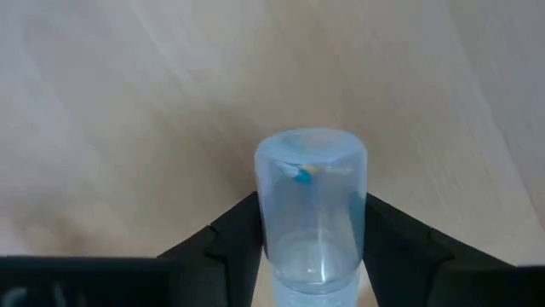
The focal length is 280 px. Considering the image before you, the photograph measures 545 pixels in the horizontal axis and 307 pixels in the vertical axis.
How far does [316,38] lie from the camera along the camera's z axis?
9.3 centimetres

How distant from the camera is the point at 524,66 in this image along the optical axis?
0.095m

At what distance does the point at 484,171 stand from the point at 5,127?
185 millimetres

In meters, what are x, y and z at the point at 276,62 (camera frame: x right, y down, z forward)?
(0.000, -0.032, 0.095)

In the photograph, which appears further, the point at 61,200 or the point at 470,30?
the point at 61,200

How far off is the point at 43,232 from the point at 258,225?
9.9cm

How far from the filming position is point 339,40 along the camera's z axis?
3.65 inches

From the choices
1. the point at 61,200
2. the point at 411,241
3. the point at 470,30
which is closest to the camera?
the point at 411,241

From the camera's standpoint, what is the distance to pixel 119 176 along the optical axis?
10.9 centimetres

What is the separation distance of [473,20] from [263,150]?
8.2 cm

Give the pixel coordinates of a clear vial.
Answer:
(312, 212)

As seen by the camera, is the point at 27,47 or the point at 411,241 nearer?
the point at 411,241

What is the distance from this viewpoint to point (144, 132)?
0.103m

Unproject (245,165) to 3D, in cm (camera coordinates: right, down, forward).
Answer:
(-1.1, 0.4, 10.8)

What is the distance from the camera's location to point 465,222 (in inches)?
4.56

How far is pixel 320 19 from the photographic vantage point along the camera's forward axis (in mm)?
91

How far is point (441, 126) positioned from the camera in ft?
0.336
